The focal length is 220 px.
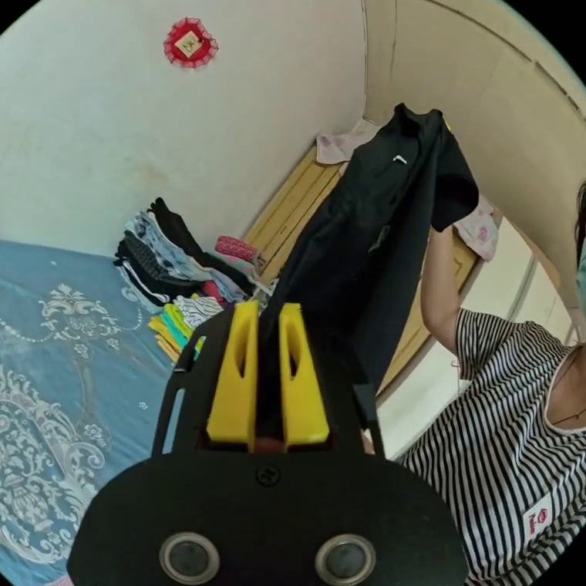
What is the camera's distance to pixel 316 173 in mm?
2322

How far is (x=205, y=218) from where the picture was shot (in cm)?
176.2

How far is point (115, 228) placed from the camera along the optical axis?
106.5cm

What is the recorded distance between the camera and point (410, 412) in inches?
74.94

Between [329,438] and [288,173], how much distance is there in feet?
8.981

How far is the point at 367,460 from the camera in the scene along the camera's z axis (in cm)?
4.7

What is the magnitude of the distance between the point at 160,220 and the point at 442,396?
9.354 ft

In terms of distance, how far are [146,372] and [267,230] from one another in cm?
205.0

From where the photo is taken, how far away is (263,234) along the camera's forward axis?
244.8 cm

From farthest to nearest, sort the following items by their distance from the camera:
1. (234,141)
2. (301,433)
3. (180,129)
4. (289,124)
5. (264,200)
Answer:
(264,200), (289,124), (234,141), (180,129), (301,433)

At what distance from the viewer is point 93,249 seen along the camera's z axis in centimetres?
84.4

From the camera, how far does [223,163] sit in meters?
1.521

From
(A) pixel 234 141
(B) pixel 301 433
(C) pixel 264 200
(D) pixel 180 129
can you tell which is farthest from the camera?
(C) pixel 264 200

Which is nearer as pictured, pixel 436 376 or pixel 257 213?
pixel 436 376

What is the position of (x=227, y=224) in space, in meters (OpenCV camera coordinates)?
(-0.646, -0.701, 2.086)

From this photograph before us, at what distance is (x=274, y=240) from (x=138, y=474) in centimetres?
246.7

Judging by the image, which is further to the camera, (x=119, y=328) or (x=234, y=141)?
(x=234, y=141)

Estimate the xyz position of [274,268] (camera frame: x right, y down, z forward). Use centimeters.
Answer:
(-19.6, -26.9, 237.3)

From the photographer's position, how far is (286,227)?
2.383 meters

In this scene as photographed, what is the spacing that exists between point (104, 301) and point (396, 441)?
281.5 cm

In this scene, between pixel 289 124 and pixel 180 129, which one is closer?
pixel 180 129

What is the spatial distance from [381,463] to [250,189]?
2.287m

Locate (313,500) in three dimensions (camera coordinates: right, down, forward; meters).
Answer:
(0.007, 0.050, 0.038)
